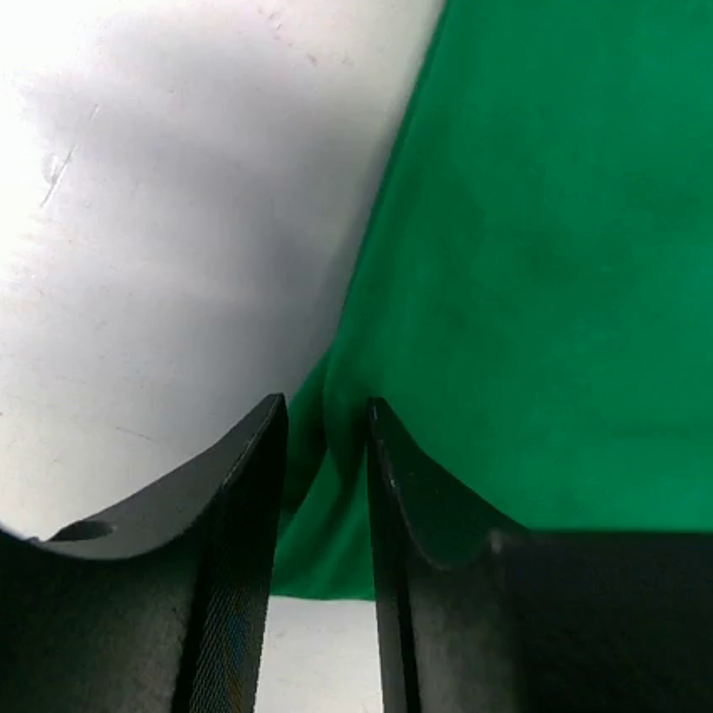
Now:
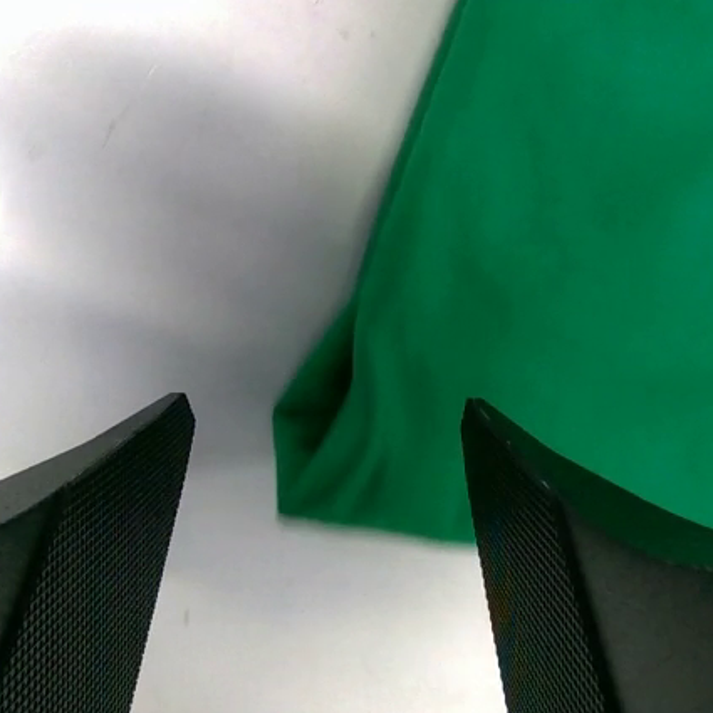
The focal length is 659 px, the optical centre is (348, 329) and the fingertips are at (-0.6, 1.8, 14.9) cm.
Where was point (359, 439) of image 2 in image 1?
[340, 496]
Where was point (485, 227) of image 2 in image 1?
[476, 257]
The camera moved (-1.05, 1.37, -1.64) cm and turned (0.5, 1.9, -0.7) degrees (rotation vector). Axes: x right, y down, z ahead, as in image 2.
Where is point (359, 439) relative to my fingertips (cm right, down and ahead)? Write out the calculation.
Same point in image 1: (340, 496)
Lens distortion: small
Without the rotation = (340, 496) rotated by (-0.5, -1.9, 0.7) degrees = (316, 502)
Shift in y = 502 − 439 = 63 px
Pixels from centre = 502 − 329 = 173 px
Depth = (focal length × move down − pixels from centre × move ahead) ÷ shift = (659 × 1.37 − 173 × (-1.64)) ÷ 63 = (902.83 − (-283.72)) ÷ 63 = 1186.55 ÷ 63 = 18.8 cm
Right of the camera = (x − centre x) × depth ÷ focal length = (359 − 348) × 18.8 ÷ 659 = 0.3 cm
Down from the camera = (y − centre y) × depth ÷ focal length = (439 − 329) × 18.8 ÷ 659 = 3.1 cm
From the fingertips = (right, down, depth) − fingertips = (0.3, 3.1, 18.8) − (-0.6, 1.8, 14.9) = (0.9, 1.3, 3.9) cm
Would closing now pinch that exact spot? no
